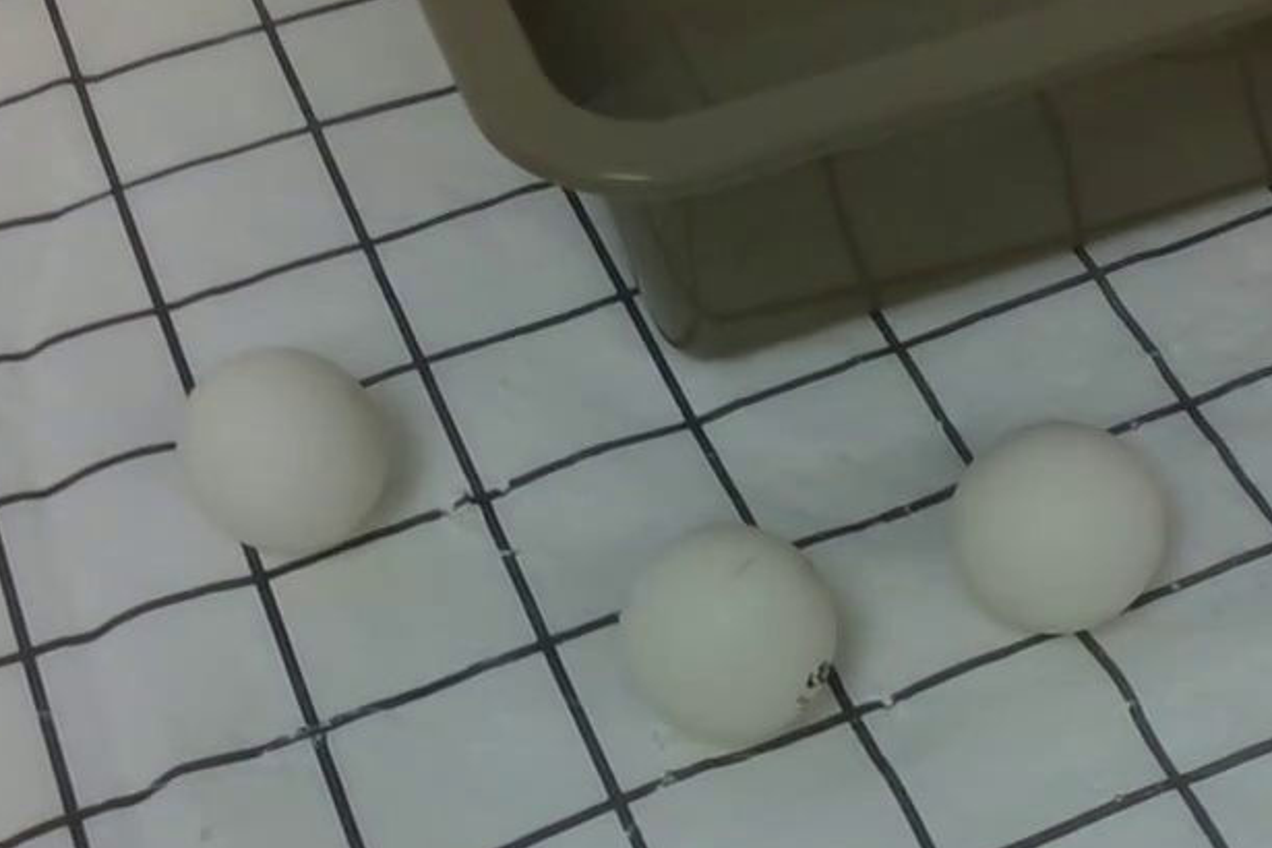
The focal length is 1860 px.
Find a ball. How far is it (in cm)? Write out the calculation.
Location: (1057, 497)
Opposite edges: (950, 527), (1167, 527)
Span in pixels = 1167 - 950 = 217 px
Real span: about 4.0 cm
Depth = focal length * real span / span in pixels = 1860 * 4.0 / 217 = 34.3 cm
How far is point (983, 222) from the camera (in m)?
0.386
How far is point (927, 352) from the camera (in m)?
0.404
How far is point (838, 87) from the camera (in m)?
0.318
